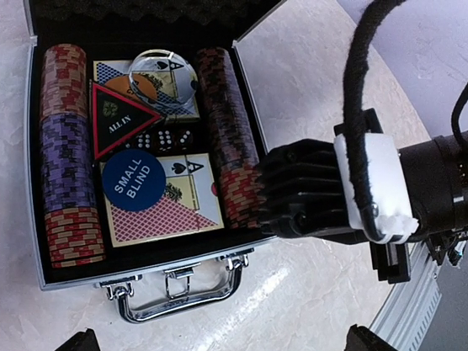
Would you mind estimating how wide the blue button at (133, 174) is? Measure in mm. It measures about 47 millimetres.
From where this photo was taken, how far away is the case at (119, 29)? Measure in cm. Looks like 22.5 centimetres.
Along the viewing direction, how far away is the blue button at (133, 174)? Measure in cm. Estimated at 21.4 centimetres.
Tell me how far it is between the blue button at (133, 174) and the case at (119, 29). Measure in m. I get 0.137 metres.
